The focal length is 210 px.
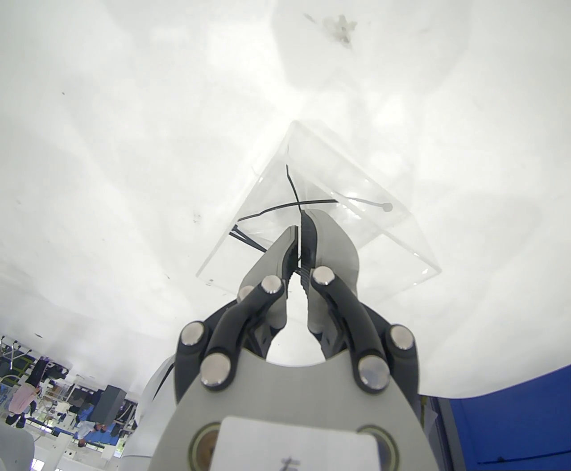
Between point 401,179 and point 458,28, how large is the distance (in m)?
0.066

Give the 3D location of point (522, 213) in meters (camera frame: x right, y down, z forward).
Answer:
(0.135, -0.010, 0.122)

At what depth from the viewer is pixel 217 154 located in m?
0.119

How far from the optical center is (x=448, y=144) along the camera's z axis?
0.103 metres

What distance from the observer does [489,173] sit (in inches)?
4.32

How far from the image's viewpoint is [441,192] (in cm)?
12.0

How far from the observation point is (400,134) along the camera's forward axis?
4.05 inches

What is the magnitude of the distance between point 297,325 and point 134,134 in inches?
8.95

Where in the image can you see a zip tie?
[291,184]

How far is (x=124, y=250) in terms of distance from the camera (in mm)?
186

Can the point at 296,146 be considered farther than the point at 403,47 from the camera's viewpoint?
Yes

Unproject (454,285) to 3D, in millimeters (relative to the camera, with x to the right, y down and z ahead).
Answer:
(128, 45, 170)

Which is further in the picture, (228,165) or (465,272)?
(465,272)

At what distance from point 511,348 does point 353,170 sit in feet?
0.967

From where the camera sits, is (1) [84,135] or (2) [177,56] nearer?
(2) [177,56]

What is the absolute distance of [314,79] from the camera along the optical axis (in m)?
0.092

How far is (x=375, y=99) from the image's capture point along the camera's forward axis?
94 mm

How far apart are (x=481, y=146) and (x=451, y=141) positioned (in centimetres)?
1.6
